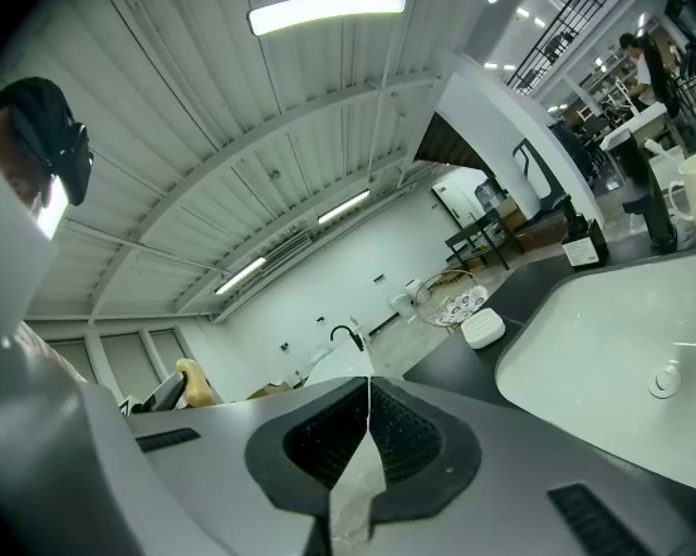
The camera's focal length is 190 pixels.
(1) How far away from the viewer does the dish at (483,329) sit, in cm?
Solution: 29.7
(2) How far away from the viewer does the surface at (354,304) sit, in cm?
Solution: 428.4
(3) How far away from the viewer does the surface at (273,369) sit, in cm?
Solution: 420.8
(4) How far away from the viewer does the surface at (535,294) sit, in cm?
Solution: 28.8
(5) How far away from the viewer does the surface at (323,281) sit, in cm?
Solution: 434.6
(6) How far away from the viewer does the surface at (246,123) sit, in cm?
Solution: 143.0
